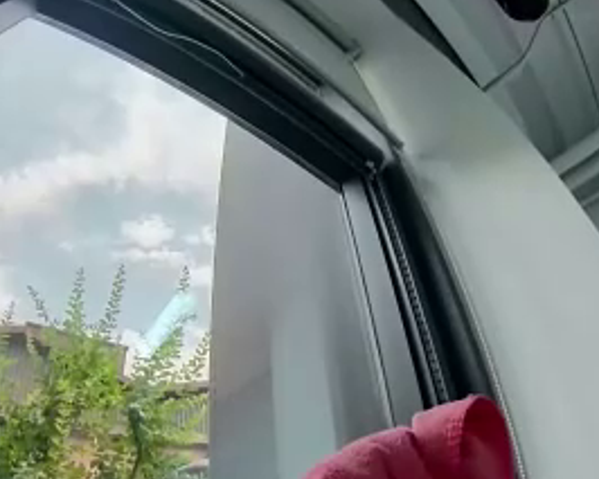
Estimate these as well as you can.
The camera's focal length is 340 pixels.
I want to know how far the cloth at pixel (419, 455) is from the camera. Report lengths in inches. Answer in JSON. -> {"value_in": 4.4}
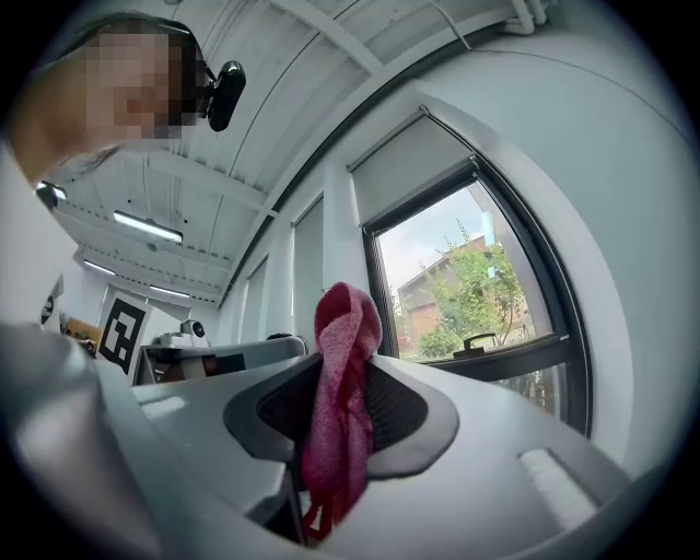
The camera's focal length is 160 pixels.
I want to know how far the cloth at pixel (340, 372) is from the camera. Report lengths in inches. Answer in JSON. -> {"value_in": 3.2}
